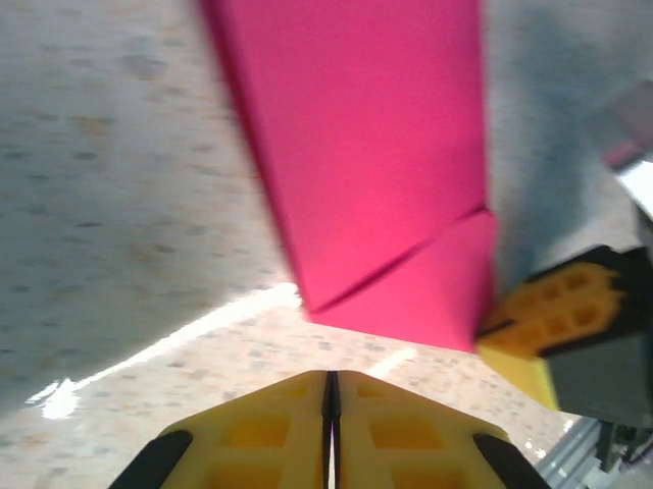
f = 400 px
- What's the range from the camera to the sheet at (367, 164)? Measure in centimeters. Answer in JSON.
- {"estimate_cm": 12.1}
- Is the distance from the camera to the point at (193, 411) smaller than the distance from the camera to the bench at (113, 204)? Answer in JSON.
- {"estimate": false}
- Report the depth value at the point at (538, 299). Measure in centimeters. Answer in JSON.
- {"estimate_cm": 17.9}
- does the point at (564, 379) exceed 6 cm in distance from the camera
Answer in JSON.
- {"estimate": true}
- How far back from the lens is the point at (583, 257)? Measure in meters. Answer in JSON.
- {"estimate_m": 0.178}
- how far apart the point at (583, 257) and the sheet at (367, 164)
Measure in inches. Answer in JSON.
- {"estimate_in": 4.8}
